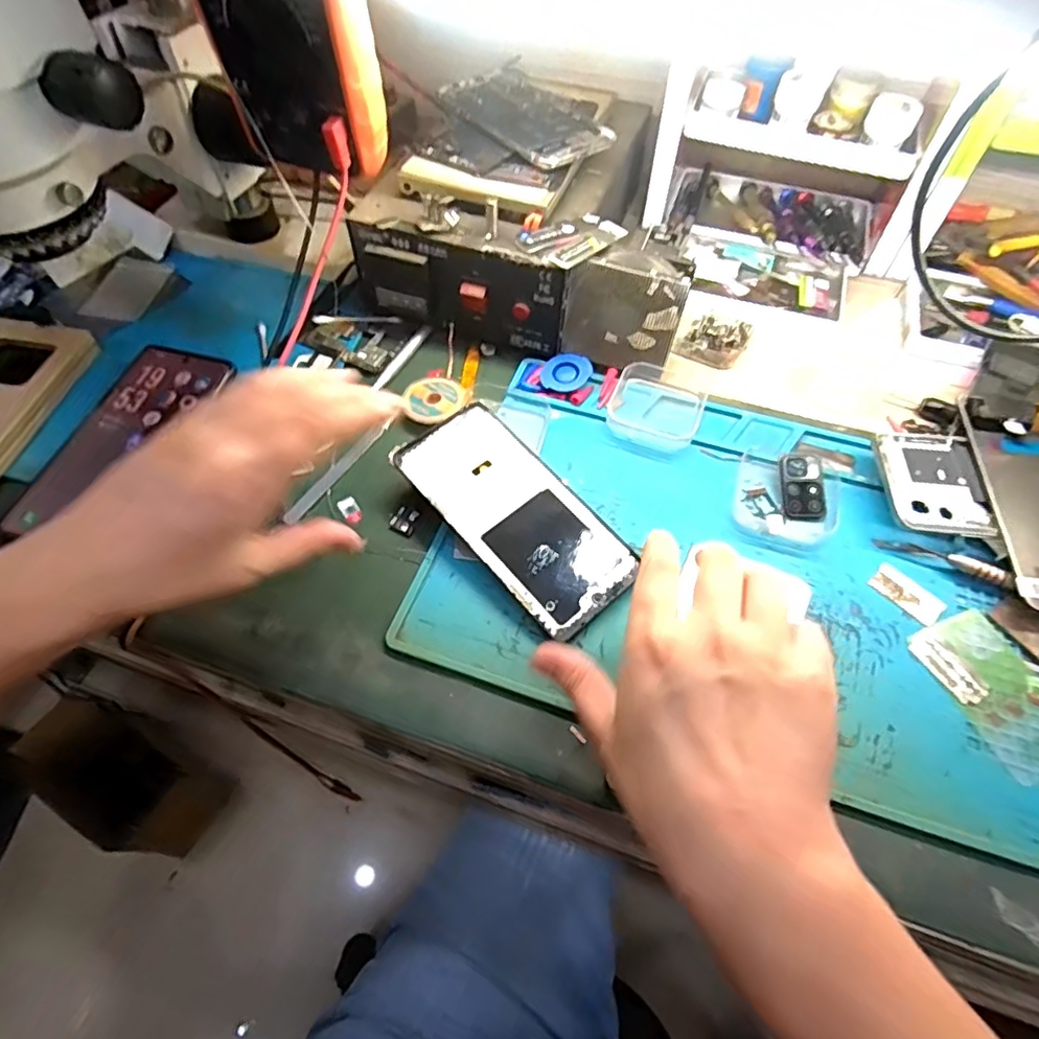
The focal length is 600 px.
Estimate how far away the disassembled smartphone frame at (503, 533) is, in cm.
37.2
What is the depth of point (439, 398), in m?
0.429
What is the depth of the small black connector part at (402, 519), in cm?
38.5
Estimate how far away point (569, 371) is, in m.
0.443
